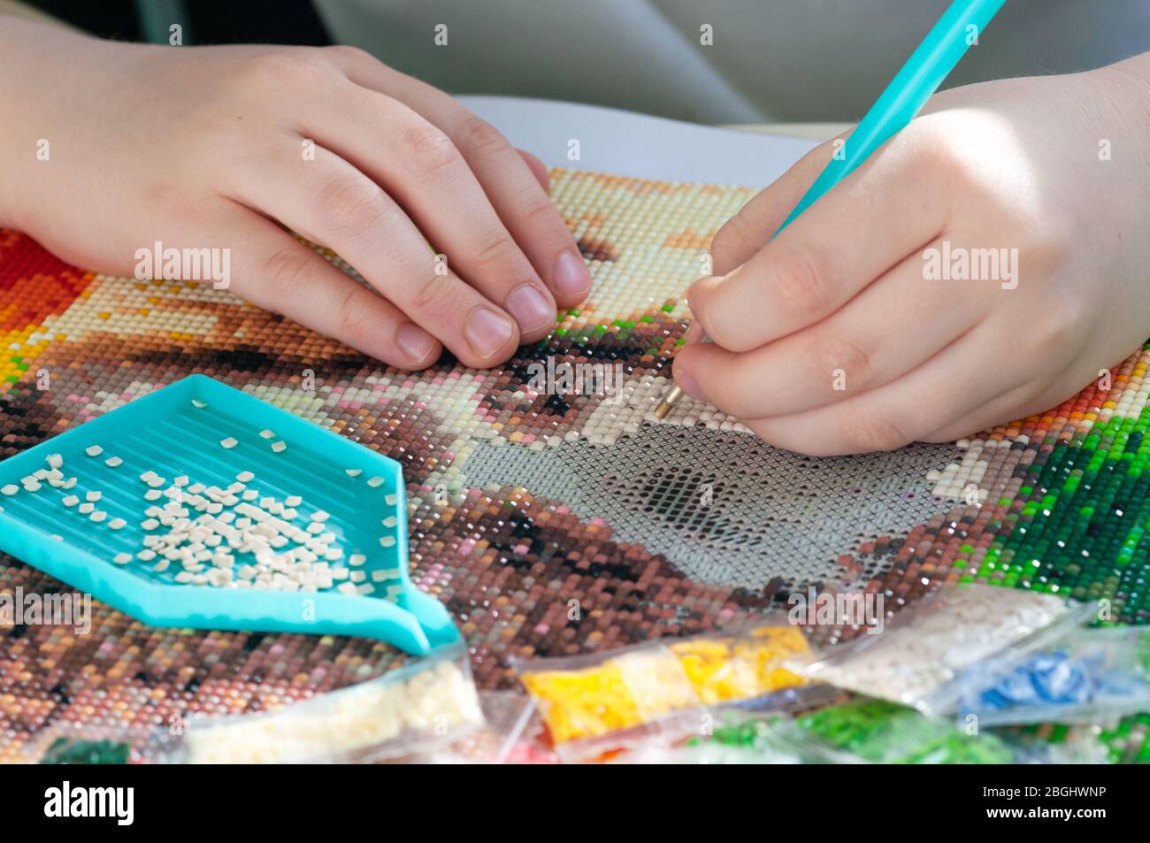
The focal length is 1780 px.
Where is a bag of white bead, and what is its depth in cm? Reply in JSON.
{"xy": [944, 643], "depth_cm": 34.3}
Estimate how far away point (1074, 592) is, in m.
0.357
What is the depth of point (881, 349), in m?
0.379
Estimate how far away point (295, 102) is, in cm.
45.8
